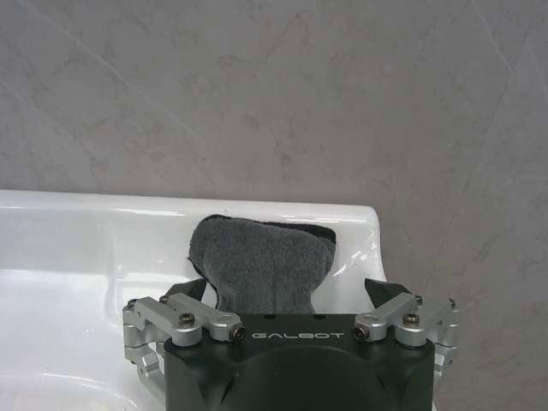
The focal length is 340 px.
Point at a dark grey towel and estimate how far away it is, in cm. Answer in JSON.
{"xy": [265, 267], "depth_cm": 22.0}
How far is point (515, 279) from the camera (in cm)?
33.9
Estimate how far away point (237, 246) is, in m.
0.23
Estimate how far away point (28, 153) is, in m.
0.26
